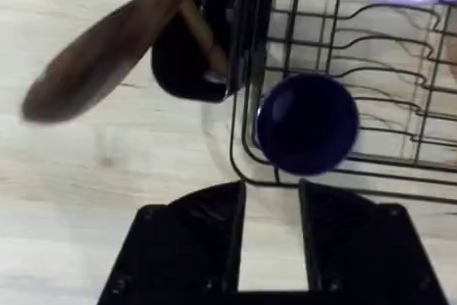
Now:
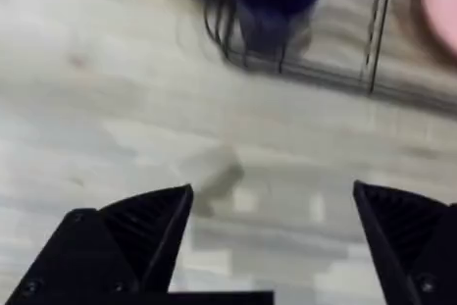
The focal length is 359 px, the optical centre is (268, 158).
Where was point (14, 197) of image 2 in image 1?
[83, 287]
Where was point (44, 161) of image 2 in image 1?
[102, 255]
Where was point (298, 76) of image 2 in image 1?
hidden
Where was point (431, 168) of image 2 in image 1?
out of view
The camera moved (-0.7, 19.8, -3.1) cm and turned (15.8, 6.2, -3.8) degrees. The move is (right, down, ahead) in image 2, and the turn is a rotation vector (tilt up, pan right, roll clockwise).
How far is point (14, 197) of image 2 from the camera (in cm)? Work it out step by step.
In image 1: (83, 287)
Lens distortion: small
Without the rotation = (83, 287) rotated by (-15.8, -6.2, 3.8) degrees = (-19, 412)
Parallax in y = 412 - 197 = 215 px
Pixels from centre = 412 - 158 = 254 px
Depth = (focal length * move down - pixels from centre * move ahead) / parallax = (359 * 19.8 - 254 * (-3.1)) / 215 = (7108.2 - (-787.4)) / 215 = 7895.6 / 215 = 36.7 cm
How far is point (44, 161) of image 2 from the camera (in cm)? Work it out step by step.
In image 1: (102, 255)
Lens distortion: small
Without the rotation = (102, 255) rotated by (-15.8, -6.2, 3.8) degrees = (16, 368)
Parallax in y = 368 - 161 = 207 px
Pixels from centre = 368 - 158 = 210 px
Depth = (focal length * move down - pixels from centre * move ahead) / parallax = (359 * 19.8 - 210 * (-3.1)) / 207 = (7108.2 - (-651)) / 207 = 7759.2 / 207 = 37.5 cm
